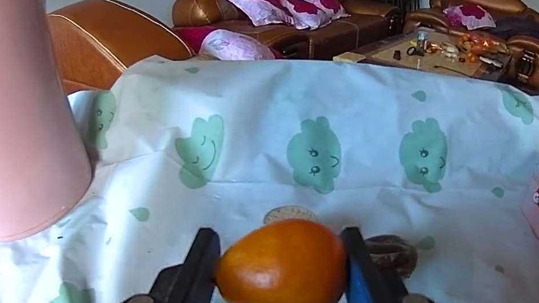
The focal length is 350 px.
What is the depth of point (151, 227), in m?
0.213
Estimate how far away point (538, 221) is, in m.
0.208
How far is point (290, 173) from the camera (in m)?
0.275
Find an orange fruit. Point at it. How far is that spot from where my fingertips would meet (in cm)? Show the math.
Where the fingertips would meet: pixel (277, 240), depth ~ 13.1 cm
Orange fruit: pixel (282, 275), depth ~ 9.1 cm
Forward = object depth - fingertip depth = 9.1 - 13.1 = -4.0 cm
Right of the fingertips ~ 0.2 cm
Down from the fingertips ~ 0.0 cm
Distance = sqrt(forward**2 + right**2 + down**2) = sqrt((-4.0)**2 + 0.2**2 + 0.0**2) = 4.0 cm
